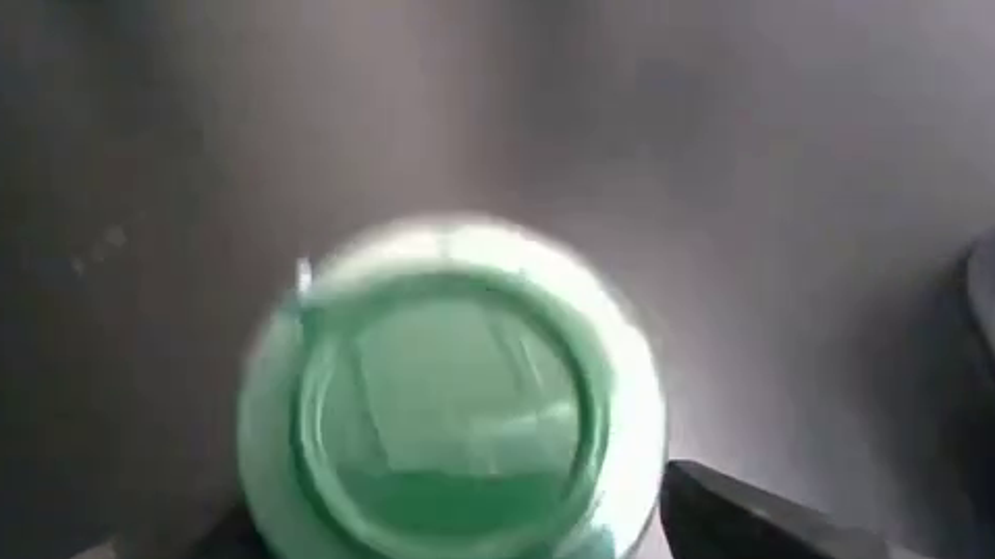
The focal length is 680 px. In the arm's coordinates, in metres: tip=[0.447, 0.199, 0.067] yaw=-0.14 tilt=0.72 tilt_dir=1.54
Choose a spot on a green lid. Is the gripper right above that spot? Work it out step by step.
Green lid: at (451, 431)
Spot straight below the gripper: (475, 486)
Offset right in the image ≈ -0.002 m
Offset up in the image ≈ -0.001 m
Image right, in the arm's axes = (cos(yaw), sin(yaw)) = (cos(-0.14), sin(-0.14)) = (0.990, -0.140)
Image up, in the arm's axes = (-sin(yaw), cos(yaw)) = (0.140, 0.990)
Move = offset right * image right + offset up * image up = -0.002 * (0.990, -0.140) + (-0.001) * (0.140, 0.990) = (-0.002, -0.001) m
Goal = tip + move = (0.447, 0.199) + (-0.002, -0.001) = (0.445, 0.198) m
Distance to move = sqrt((-0.002)^2 + (-0.001)^2) = 0.002 m
Lined up (within 0.02 m)? 0.002 < 0.02, so yes
